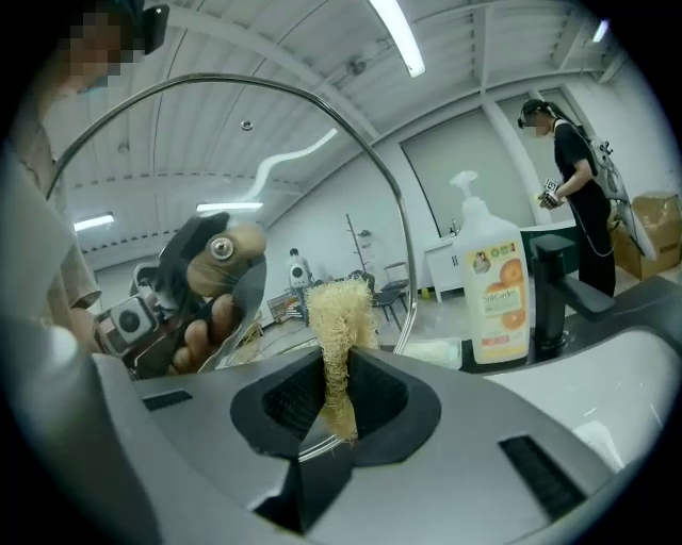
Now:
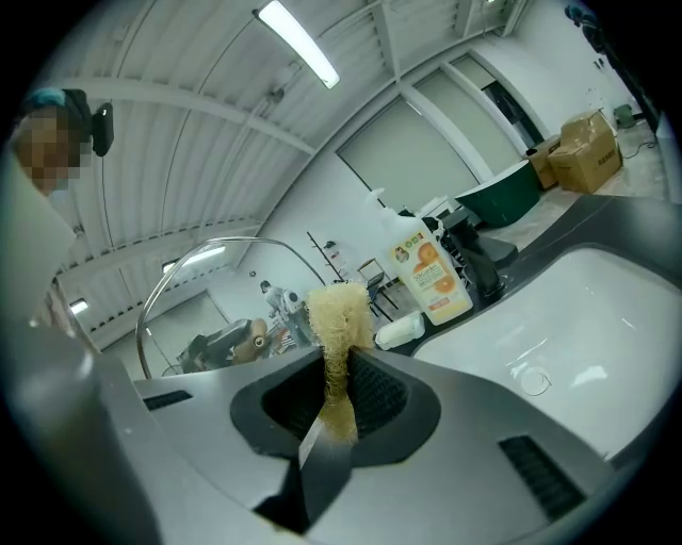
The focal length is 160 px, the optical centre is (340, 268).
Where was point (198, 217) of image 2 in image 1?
[245, 168]
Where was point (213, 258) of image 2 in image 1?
[248, 211]
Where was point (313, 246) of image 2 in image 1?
[348, 230]
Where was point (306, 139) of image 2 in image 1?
[373, 122]
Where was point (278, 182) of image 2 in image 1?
[333, 157]
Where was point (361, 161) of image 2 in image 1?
[423, 160]
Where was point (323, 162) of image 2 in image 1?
[384, 149]
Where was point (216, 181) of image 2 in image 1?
[273, 137]
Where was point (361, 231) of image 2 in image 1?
[401, 231]
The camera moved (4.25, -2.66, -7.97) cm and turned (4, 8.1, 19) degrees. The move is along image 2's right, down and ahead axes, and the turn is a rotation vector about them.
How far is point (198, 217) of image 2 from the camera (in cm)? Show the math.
Match in image 1: (245, 168)
Lens distortion: too large to triangulate
Estimated depth ≈ 200.7 cm
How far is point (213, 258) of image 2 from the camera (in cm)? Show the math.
Match in image 1: (248, 211)
Lens distortion: too large to triangulate
Estimated depth ≈ 327.7 cm
